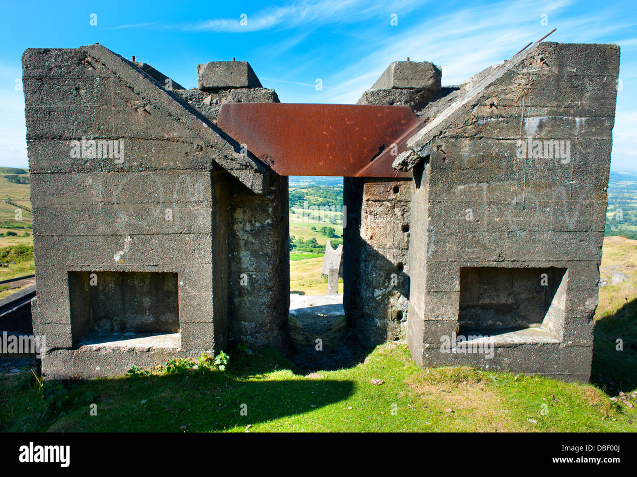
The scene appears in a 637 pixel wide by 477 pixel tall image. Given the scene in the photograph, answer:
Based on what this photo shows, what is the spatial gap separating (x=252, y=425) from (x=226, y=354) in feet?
5.45

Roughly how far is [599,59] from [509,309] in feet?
13.7

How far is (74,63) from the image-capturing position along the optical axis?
5.47 metres

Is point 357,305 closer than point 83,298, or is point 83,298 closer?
point 83,298

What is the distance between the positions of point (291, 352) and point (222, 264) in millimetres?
2710

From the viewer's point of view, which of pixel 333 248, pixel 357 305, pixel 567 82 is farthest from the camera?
pixel 333 248

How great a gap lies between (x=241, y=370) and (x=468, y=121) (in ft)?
17.8

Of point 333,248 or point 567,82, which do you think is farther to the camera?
point 333,248

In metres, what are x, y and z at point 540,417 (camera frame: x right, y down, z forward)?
(3.02, 2.44, 4.94)

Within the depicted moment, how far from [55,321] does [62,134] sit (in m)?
2.94

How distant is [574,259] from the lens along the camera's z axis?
5.76m

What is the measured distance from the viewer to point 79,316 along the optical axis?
236 inches

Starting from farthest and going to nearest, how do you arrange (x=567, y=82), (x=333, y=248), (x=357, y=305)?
(x=333, y=248)
(x=357, y=305)
(x=567, y=82)

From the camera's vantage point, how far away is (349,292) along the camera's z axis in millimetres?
8623

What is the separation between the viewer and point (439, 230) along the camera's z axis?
5.75m

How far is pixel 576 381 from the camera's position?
19.6ft

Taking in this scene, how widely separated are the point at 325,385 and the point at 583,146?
548 centimetres

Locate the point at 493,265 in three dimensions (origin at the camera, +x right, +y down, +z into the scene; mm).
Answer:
(2793, 437, 5820)

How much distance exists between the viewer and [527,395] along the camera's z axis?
17.8 feet

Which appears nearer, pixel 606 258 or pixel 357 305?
pixel 357 305

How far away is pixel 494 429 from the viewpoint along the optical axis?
4.65 meters

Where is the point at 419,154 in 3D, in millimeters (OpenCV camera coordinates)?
(1589, -1329, 5730)

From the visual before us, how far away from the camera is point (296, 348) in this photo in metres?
8.06
